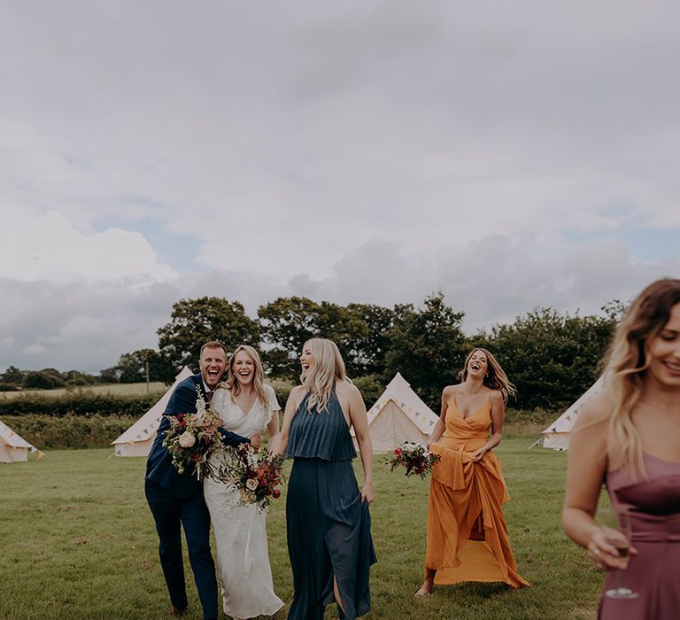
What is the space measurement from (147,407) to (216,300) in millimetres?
16935

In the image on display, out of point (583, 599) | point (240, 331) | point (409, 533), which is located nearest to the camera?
point (583, 599)

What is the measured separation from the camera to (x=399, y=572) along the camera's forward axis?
766cm

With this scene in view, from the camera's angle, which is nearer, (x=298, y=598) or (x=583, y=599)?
(x=298, y=598)

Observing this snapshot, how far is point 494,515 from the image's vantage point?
707cm

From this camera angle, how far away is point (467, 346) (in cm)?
4131

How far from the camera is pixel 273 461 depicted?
5.72 m

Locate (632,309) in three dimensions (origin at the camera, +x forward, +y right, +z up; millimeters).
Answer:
(2674, 1135, 2)

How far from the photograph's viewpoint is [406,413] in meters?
22.1

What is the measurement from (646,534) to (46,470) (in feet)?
63.4

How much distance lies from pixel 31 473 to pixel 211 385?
1455 cm

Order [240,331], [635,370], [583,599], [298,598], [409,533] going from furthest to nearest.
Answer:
[240,331], [409,533], [583,599], [298,598], [635,370]

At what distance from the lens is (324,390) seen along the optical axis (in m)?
5.68

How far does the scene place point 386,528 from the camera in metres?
10.0

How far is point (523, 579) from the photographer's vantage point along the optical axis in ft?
23.2

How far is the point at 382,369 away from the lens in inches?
2185

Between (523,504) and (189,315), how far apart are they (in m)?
40.6

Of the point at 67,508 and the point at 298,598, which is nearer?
the point at 298,598

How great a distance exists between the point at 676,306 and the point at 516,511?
29.8ft

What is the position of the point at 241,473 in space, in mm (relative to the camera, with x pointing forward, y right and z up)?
(5617, -804, -1331)

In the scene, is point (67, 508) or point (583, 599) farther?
point (67, 508)

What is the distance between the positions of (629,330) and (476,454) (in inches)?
185

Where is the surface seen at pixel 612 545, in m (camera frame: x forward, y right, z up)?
(2.24, 0.88, -0.76)
